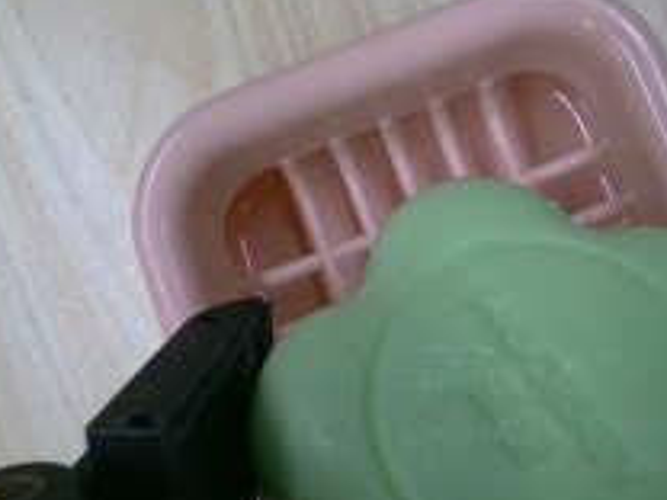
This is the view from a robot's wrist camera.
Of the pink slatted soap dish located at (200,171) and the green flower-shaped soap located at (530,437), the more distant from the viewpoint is the pink slatted soap dish.
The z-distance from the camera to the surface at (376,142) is 122 mm.
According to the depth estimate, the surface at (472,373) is 67 mm from the camera.
